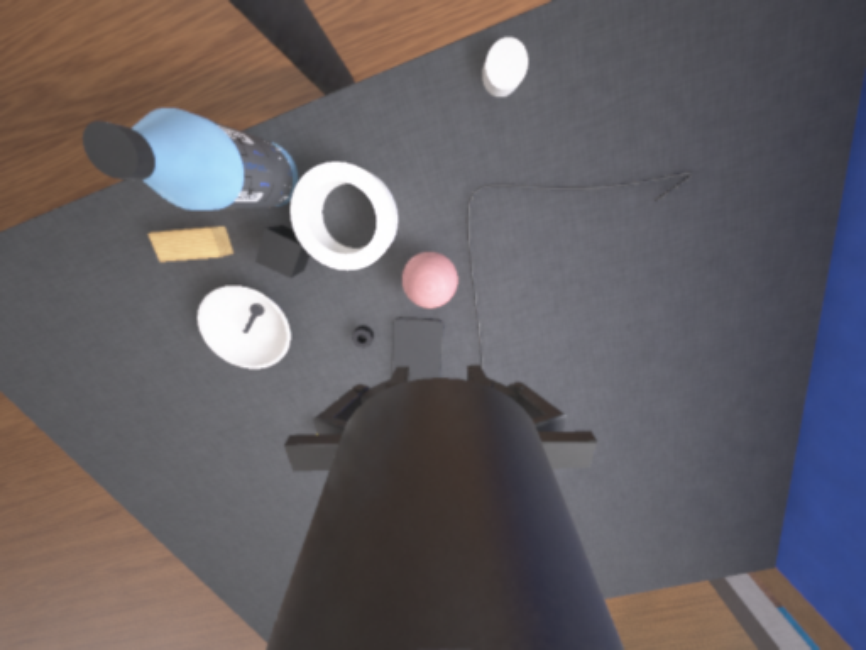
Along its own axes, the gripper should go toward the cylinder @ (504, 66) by 6.6 centimeters right and 19.2 centimeters up.
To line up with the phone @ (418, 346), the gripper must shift left.
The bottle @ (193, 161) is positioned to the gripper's left.
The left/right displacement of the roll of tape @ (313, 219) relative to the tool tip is 14.0 centimeters left.
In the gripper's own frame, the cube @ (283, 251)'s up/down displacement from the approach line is 2.0 centimeters up.
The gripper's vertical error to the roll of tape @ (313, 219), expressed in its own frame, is 5.3 centimeters up.
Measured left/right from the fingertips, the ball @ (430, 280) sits 0.7 centimeters left.
